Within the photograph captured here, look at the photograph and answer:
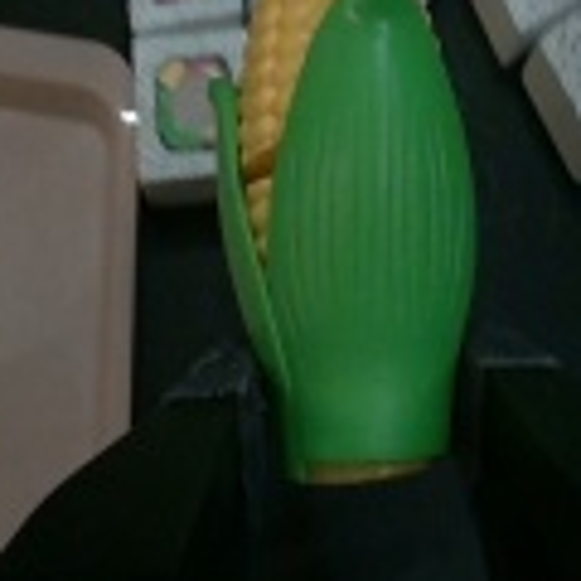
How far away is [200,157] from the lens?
23.2 centimetres

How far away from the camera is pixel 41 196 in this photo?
0.814 ft

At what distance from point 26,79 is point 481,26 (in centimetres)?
15.6

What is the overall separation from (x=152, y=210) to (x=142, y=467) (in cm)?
16.4

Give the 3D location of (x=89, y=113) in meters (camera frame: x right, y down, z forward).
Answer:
(-0.066, -0.044, 0.251)

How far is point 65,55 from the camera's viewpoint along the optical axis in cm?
25.0

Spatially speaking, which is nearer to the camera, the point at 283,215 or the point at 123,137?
the point at 283,215

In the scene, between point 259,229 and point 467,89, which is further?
point 467,89

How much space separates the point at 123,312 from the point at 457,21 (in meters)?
0.139

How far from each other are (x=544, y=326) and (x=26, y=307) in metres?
0.166

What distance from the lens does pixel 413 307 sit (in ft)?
0.384

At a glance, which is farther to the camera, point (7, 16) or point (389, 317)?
point (7, 16)

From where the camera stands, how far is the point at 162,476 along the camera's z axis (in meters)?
0.092

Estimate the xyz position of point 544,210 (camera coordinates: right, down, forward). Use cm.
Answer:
(8.6, -2.0, 25.5)

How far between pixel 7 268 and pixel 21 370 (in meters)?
0.025

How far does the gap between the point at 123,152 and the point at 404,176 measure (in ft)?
0.485

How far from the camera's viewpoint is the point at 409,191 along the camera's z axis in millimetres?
115

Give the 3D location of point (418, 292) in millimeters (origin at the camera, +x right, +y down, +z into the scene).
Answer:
(20, 0, 117)

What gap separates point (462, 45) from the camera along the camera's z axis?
26.6cm

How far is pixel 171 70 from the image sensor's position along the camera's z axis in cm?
23.7

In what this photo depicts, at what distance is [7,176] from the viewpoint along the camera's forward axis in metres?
0.249
